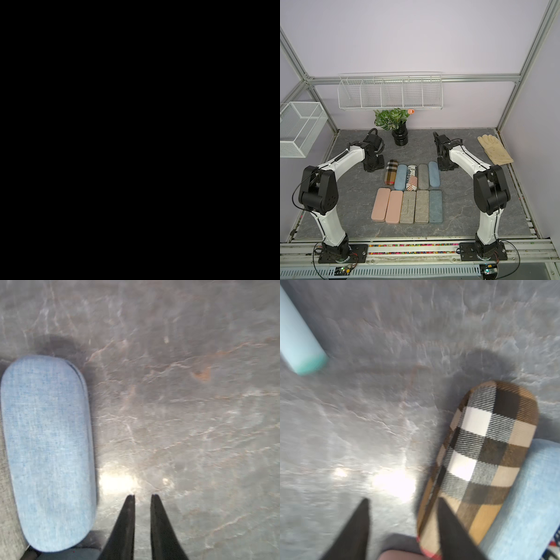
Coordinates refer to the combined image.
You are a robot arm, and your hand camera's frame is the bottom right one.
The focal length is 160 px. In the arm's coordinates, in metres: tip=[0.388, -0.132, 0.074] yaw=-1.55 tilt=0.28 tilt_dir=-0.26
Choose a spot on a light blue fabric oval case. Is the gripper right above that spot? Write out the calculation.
Light blue fabric oval case: at (532, 498)
Going straight down, the gripper lands at: (394, 460)
Error right in the image: about 0.109 m
Error up in the image: about -0.017 m
Image right, in the arm's axes = (cos(yaw), sin(yaw)) = (cos(-1.55), sin(-1.55)) = (0.021, -1.000)
Image up, in the arm's axes = (-sin(yaw), cos(yaw)) = (1.000, 0.021)
Move = error right * image right + error up * image up = 0.109 * (0.021, -1.000) + (-0.017) * (1.000, 0.021) = (-0.015, -0.109) m
Target = tip + move = (0.388, -0.132) + (-0.015, -0.109) = (0.373, -0.241) m
Distance to move = sqrt((-0.015)^2 + (-0.109)^2) = 0.110 m
Lined up (within 0.02 m)? 0.110 >= 0.02, so no
